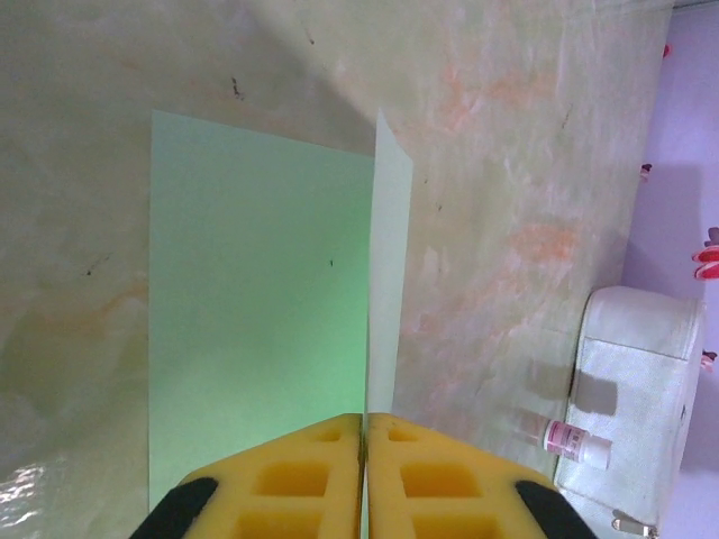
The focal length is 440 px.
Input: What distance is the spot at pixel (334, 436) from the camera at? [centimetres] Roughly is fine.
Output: 8 centimetres.
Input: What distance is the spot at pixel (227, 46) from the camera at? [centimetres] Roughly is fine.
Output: 10 centimetres.
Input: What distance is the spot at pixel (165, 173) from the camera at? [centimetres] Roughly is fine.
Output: 10 centimetres.
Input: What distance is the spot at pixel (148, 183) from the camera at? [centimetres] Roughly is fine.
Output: 9 centimetres.
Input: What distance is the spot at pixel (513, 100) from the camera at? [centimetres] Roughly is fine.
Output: 23 centimetres.
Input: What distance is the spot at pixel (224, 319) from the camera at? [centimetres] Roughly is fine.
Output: 11 centimetres.
